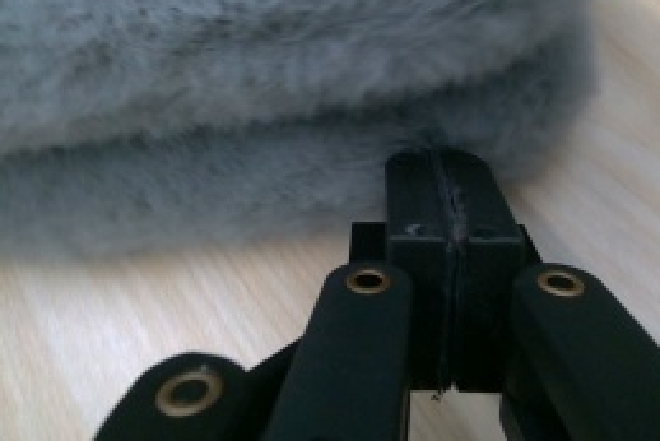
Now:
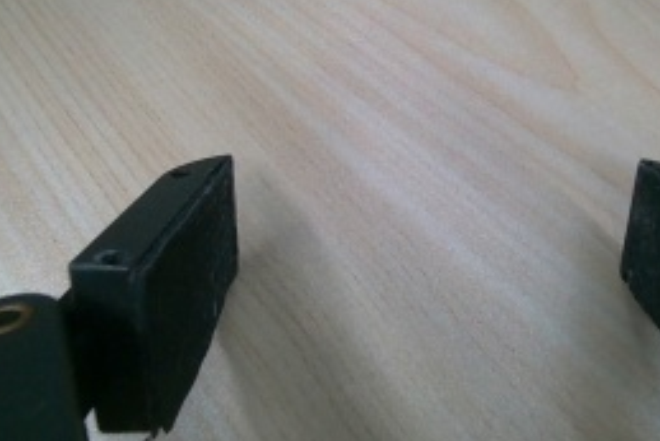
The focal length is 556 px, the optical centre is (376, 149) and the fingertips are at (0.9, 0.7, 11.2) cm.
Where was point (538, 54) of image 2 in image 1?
out of view
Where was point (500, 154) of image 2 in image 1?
[621, 234]
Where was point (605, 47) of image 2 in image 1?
out of view
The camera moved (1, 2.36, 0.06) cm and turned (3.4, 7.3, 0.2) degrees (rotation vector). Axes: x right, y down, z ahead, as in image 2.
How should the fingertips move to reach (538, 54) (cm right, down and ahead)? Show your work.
In image 1: out of view, so can't triangulate
Estimated depth: about 13.1 cm
Right of the camera = (x - centre x) * depth / focal length = (538 - 376) * 13.1 / 556 = 3.8 cm
Down from the camera = (y - centre y) * depth / focal length = (54 - 149) * 13.1 / 556 = -2.2 cm
Offset = (right, down, depth) - fingertips = (3.8, -2.2, 13.1) - (0.9, 0.7, 11.2) = (2.9, -2.9, 1.9) cm
If I closed now, would that point be between the fingertips? no
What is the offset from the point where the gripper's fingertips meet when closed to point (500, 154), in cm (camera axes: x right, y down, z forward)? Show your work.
In image 1: (621, 234)
Lens distortion: small
Corrected for the turn = (621, 234) rotated by (-3.4, -7.3, -0.2) degrees = (543, 263)
Disparity in y = 263 - 154 = 109 px
Pixels from centre = 263 - 149 = 114 px
Depth = (focal length * move down - pixels from centre * move ahead) / disparity = (556 * 2.36 - 114 * 0.06) / 109 = (1312.16 - 6.84) / 109 = 1305.32 / 109 = 12.0 cm
Right of the camera = (x - centre x) * depth / focal length = (500 - 376) * 12.0 / 556 = 2.7 cm
Down from the camera = (y - centre y) * depth / focal length = (154 - 149) * 12.0 / 556 = 0.1 cm
Offset = (right, down, depth) - fingertips = (2.7, 0.1, 12.0) - (0.9, 0.7, 11.2) = (1.8, -0.6, 0.8) cm
If I closed now, would that point be between the fingertips? maybe
